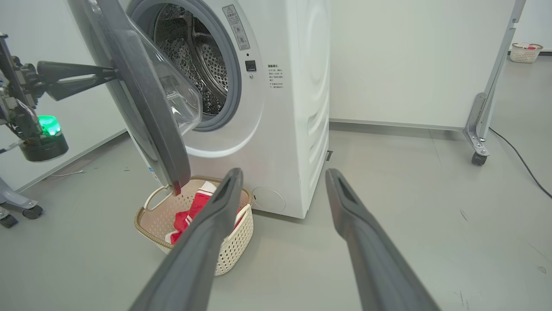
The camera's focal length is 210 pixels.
The distance between the camera and pixel (509,220) comes out to 553 millimetres.
Of the white washing machine seen at (285,107) and the smooth grey floor seen at (409,195), the one sitting further away is the smooth grey floor.
As the crow flies, the white washing machine seen at (285,107) to pixel (282,78) is 57 millimetres.
The estimated distance from the smooth grey floor seen at (409,195) to pixel (509,220) is 255 millimetres.
